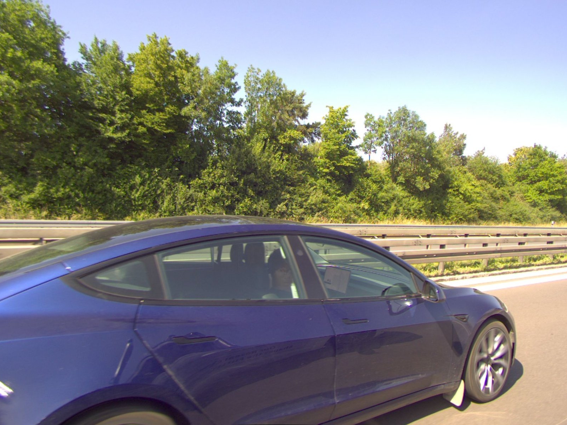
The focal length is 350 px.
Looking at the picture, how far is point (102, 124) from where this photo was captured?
21.9m

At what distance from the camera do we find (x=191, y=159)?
2549 centimetres

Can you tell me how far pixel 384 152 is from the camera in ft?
126

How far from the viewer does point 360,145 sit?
37731mm

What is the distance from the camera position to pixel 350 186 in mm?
33393

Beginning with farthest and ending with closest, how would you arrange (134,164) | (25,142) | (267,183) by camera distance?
(267,183), (134,164), (25,142)

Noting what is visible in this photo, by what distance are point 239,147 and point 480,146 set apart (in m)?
42.9

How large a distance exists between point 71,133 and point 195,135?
8301 mm

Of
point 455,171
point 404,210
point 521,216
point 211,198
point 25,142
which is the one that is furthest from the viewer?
point 521,216

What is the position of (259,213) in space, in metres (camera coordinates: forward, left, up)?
(26.66, 1.86, -0.08)

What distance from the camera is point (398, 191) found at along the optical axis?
36759 millimetres

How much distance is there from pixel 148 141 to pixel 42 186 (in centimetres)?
673

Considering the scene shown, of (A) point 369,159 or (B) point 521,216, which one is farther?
(B) point 521,216

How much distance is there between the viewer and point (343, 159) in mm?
31129

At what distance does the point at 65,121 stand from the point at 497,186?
51166 mm

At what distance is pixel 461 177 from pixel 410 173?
11.6m

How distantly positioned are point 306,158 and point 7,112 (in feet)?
78.5

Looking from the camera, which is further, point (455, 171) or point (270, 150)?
point (455, 171)

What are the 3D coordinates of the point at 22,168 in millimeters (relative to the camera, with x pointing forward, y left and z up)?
(20421, 15454, 2481)

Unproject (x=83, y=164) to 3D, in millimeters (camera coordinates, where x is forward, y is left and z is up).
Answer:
(20617, 11965, 2770)

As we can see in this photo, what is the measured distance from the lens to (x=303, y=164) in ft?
114

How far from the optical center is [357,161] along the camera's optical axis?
3516cm

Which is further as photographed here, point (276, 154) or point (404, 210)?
point (404, 210)
